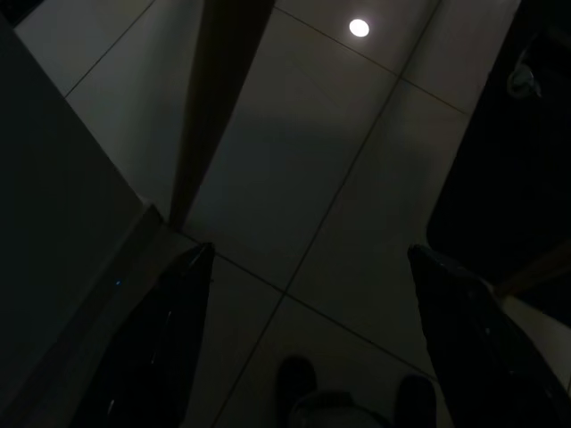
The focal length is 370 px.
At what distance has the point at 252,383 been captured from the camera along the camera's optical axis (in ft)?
2.11

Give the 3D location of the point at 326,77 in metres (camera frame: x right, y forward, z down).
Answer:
(0.088, 0.859, -0.323)

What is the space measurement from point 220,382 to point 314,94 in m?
0.64

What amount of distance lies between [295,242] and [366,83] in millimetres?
435

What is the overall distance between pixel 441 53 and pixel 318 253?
0.62 m

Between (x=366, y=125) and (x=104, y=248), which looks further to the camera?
(x=366, y=125)

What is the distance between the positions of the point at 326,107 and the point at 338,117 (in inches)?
1.37

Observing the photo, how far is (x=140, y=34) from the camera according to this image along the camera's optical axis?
83.1 cm

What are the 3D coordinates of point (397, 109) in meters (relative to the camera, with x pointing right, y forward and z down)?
(0.259, 0.864, -0.248)

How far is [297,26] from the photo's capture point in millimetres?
888

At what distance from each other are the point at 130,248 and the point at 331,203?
400mm

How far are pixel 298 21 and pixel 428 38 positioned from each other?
339mm

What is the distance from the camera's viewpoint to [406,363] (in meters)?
0.68

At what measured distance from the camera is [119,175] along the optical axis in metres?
0.53

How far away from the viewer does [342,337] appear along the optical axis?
68.7cm

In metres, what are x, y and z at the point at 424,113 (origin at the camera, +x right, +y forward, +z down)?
(0.325, 0.870, -0.239)

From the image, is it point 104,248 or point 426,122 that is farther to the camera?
point 426,122

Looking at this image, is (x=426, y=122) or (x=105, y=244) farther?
(x=426, y=122)

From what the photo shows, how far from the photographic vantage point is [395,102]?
869mm

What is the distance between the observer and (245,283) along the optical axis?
2.285 feet

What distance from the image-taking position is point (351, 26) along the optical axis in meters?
0.90
